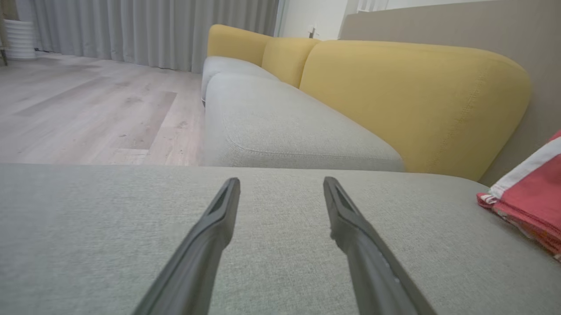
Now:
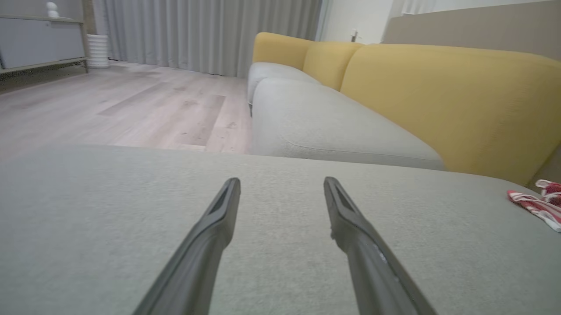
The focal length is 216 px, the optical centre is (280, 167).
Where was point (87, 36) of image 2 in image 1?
[5, 22]
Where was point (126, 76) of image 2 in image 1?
[56, 70]
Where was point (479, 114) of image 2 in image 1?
[436, 112]
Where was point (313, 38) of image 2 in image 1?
[271, 34]
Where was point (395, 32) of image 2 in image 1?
[352, 28]
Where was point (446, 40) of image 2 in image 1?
[400, 38]
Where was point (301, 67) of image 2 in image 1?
[259, 63]
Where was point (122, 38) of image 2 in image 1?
[53, 26]
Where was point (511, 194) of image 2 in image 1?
[482, 197]
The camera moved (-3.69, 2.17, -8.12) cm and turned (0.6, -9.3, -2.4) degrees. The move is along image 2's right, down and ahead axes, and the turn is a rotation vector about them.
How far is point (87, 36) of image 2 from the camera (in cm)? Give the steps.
Same point in image 1: (5, 22)
Lens distortion: too large to triangulate
Depth ≈ 209.3 cm
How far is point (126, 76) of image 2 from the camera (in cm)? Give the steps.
Same point in image 1: (56, 70)
Lens distortion: too large to triangulate
Depth ≈ 225.2 cm
